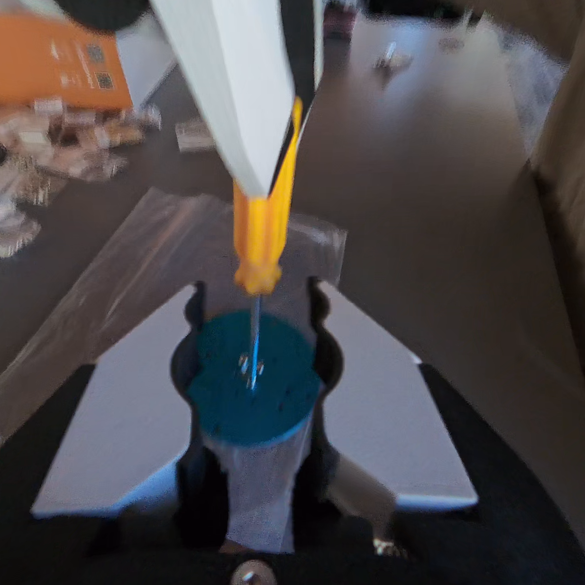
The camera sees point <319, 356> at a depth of 4.3 inches.
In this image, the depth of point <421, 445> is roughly 2.9 inches.
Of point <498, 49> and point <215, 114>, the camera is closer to point <215, 114>.
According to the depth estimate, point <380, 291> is 10.3 inches from the camera.
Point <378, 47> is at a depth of 22.3 inches.
